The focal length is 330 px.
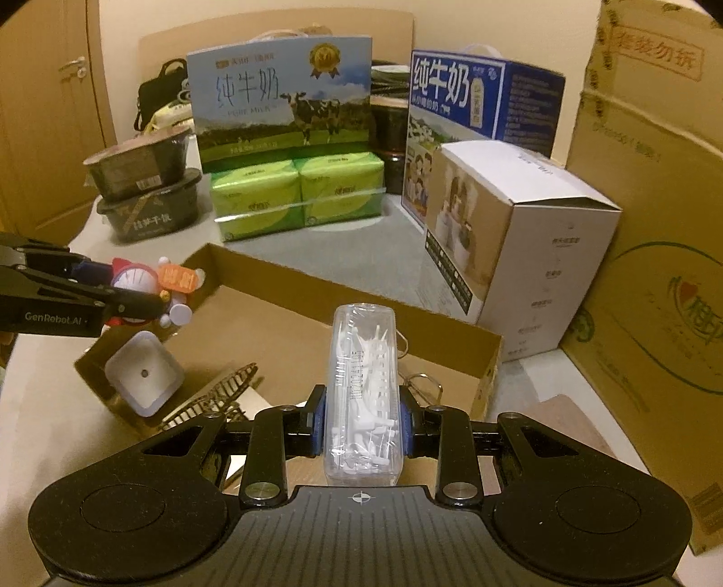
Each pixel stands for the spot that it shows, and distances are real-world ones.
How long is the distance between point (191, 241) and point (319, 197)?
0.725 feet

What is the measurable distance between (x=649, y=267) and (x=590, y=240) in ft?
0.20

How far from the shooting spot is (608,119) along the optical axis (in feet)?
0.67

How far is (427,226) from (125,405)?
1.189 ft

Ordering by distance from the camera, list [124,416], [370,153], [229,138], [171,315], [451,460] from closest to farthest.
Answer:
[451,460], [171,315], [124,416], [229,138], [370,153]

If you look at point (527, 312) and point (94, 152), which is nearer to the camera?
point (527, 312)

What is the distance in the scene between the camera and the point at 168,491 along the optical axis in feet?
0.17

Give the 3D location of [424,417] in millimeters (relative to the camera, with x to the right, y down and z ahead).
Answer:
(20, 33, 101)

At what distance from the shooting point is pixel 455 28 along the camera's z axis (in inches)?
40.59

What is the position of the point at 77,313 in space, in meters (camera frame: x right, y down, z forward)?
(-0.145, 0.000, 0.128)

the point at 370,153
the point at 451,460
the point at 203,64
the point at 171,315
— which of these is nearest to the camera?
the point at 451,460

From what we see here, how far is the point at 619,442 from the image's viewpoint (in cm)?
25.0

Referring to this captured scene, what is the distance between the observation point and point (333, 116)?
458 mm

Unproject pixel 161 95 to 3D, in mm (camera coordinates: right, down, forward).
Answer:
(-837, -915, 1023)

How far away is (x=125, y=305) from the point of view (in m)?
0.17

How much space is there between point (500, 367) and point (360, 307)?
0.774ft

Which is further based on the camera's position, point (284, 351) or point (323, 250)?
point (323, 250)

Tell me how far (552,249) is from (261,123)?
1.408ft

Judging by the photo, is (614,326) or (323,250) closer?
(614,326)

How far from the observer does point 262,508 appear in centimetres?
5.3

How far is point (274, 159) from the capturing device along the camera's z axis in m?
0.48

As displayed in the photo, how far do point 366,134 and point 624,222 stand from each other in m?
0.41

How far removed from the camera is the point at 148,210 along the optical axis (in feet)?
1.54
